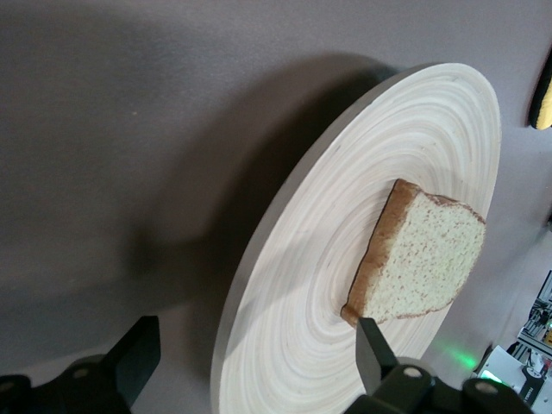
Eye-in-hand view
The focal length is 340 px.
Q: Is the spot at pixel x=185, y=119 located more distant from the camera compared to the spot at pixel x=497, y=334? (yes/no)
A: no
